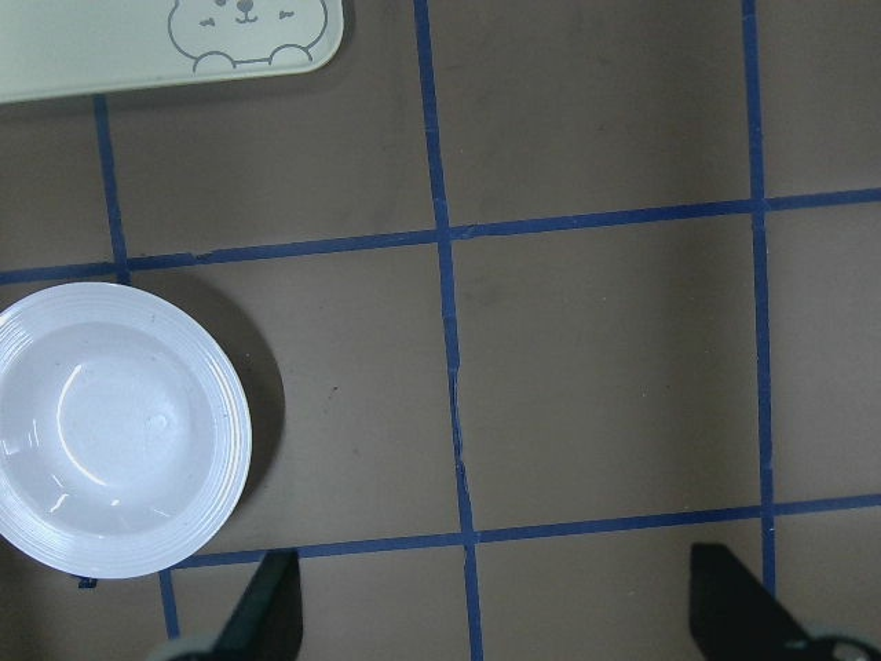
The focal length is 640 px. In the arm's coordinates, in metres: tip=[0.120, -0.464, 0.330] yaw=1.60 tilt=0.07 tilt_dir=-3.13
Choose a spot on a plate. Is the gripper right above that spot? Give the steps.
Plate: at (116, 428)
Where the gripper would land: (460, 385)
Offset right in the picture ~ -0.267 m
Offset up in the picture ~ -0.025 m
Picture right, in the arm's axes = (cos(yaw), sin(yaw)) = (cos(1.60), sin(1.60)) = (-0.029, 1.000)
Picture up, in the arm's axes = (-sin(yaw), cos(yaw)) = (-1.000, -0.029)
Move = offset right * picture right + offset up * picture up = -0.267 * (-0.029, 1.000) + (-0.025) * (-1.000, -0.029) = (0.033, -0.266) m
Goal = tip + move = (0.120, -0.464) + (0.033, -0.266) = (0.153, -0.730) m
Distance to move = sqrt(0.033**2 + (-0.266)**2) = 0.268 m
Lined up (within 0.02 m)? 0.268 >= 0.02, so no
